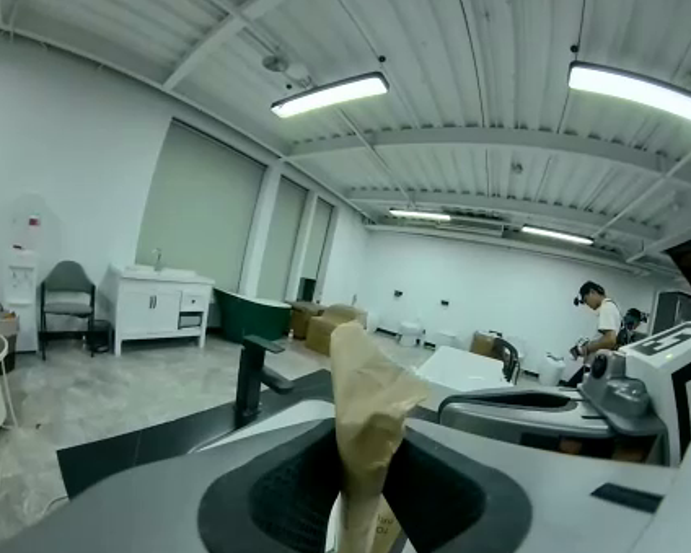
Taking depth into account, point (398, 207) and point (181, 172) are 12.8 ft apart.
From the viewpoint of this photo, point (398, 207) is 16.5 ft away.
Relative to the camera, point (295, 317) sits at a depth of 12.8 ft.
From where the picture was taken, point (261, 124) is about 10.7 ft away.
In terms of distance to the camera, between point (382, 175) and point (181, 172) the larger belongs to point (382, 175).
Point (272, 108) lies at roughly 7.4 ft from the camera.
The camera is separated from point (170, 252) by 9.2 ft.
